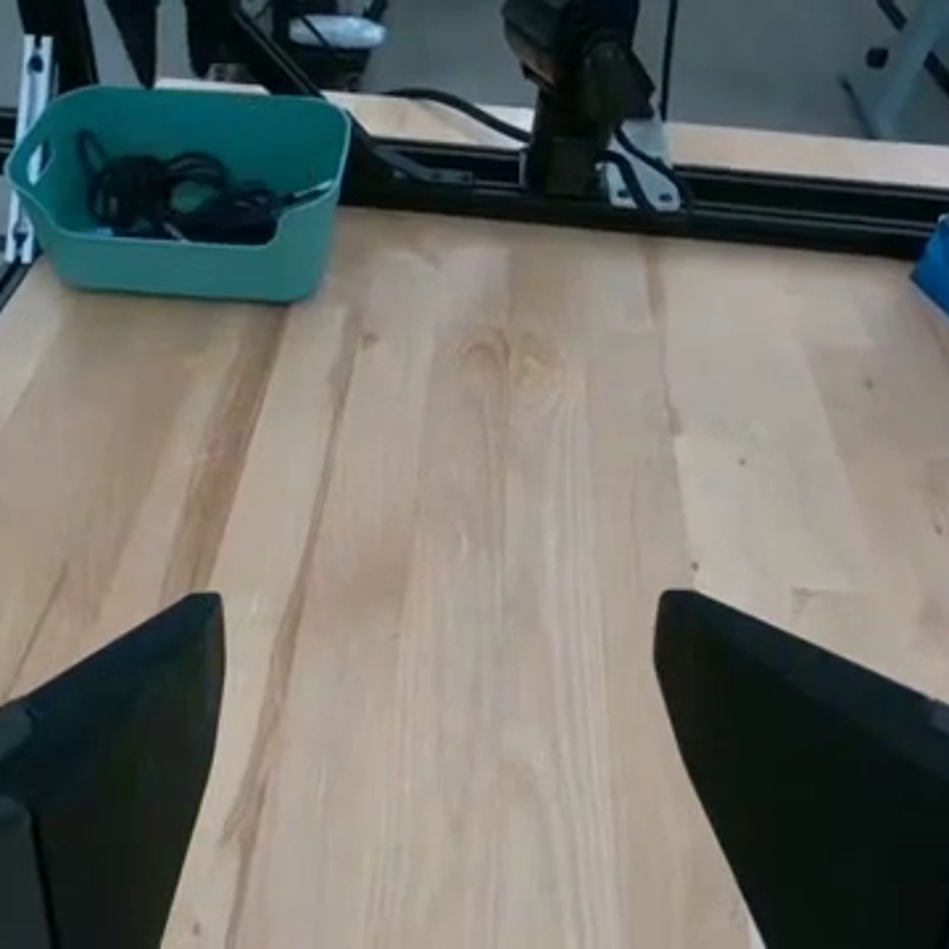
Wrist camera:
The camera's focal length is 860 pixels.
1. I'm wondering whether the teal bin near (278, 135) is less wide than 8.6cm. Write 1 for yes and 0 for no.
0
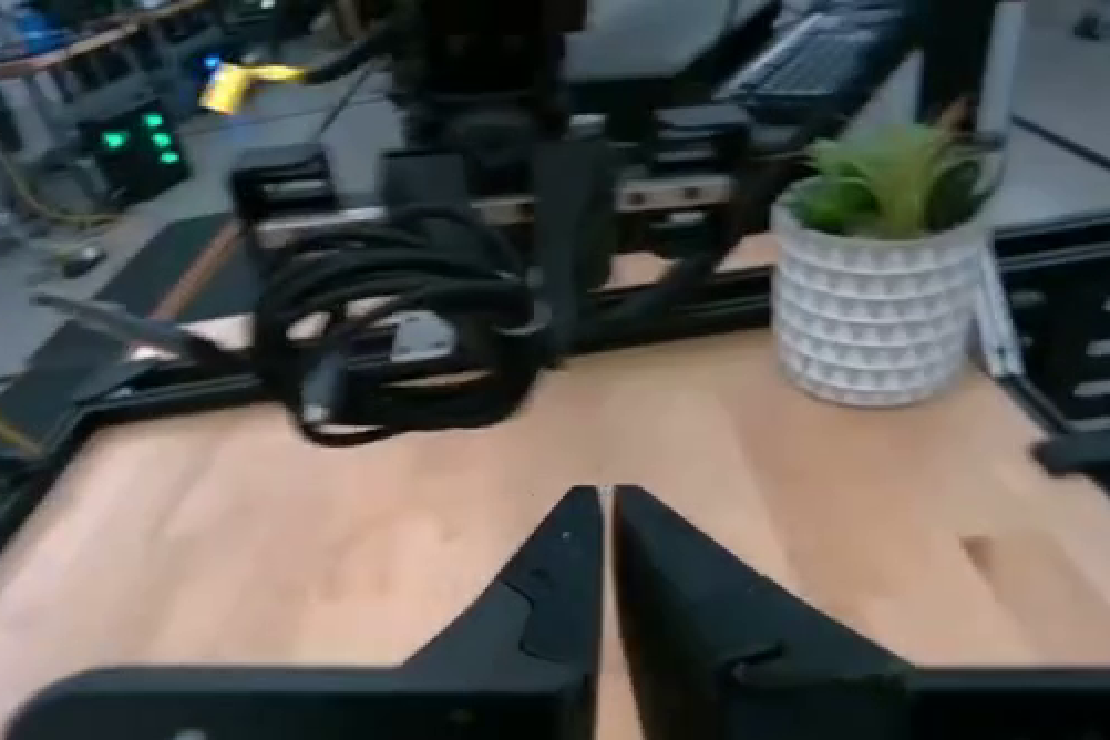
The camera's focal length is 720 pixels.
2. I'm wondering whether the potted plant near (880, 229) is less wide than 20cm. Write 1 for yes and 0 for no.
1
